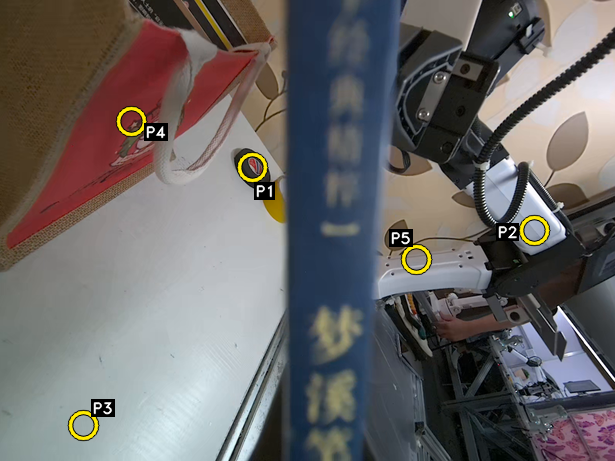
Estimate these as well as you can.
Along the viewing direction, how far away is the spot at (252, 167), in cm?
55.8 cm
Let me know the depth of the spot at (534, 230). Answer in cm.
33.1 cm
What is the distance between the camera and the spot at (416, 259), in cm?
43.7 cm
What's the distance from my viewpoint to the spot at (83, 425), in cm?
22.4 cm
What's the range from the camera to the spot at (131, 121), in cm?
20.1 cm
